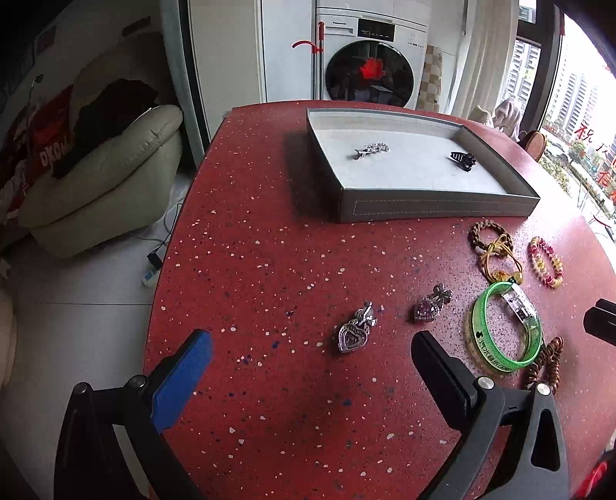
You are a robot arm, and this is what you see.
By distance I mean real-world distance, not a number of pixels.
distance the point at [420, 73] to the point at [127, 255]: 1.806 m
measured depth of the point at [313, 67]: 0.768 m
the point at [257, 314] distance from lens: 0.156 m
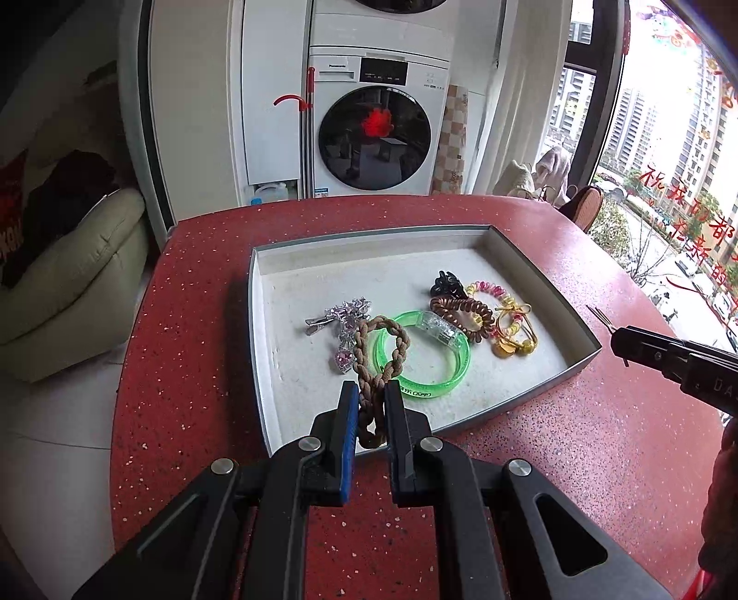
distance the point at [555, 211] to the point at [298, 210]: 0.541 m
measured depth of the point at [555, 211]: 0.514 m
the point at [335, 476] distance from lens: 0.066 m
